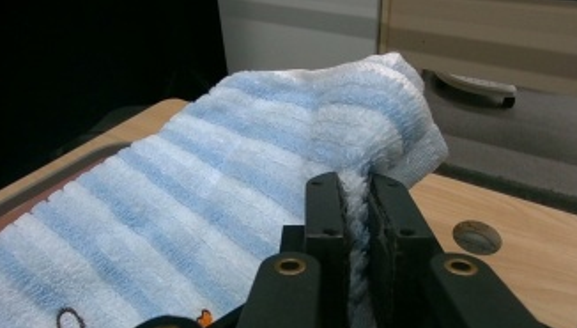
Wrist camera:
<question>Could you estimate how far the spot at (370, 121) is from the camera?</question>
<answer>127 mm</answer>
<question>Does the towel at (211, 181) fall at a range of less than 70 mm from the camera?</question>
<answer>no</answer>
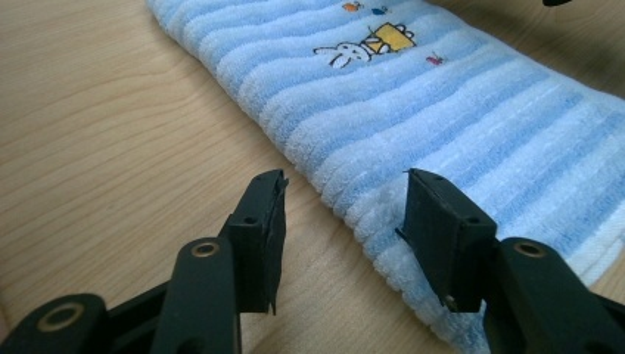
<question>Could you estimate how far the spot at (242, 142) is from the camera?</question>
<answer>148 mm</answer>
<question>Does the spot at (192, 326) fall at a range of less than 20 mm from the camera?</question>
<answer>no</answer>
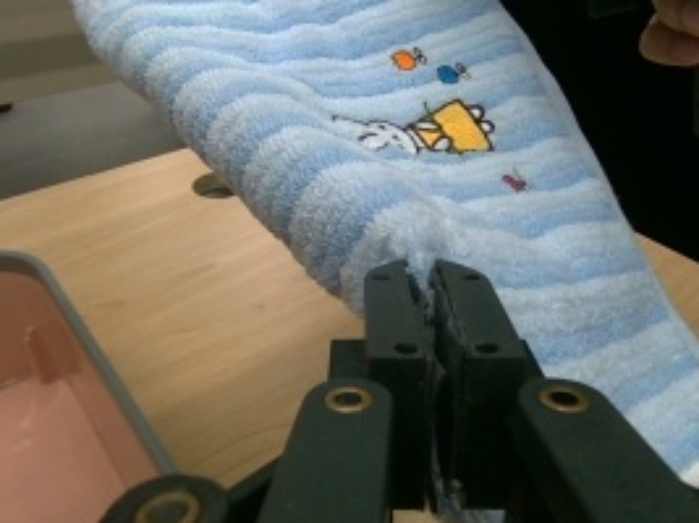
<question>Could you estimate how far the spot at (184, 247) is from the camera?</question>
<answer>452 mm</answer>
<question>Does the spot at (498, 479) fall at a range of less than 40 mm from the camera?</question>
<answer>no</answer>
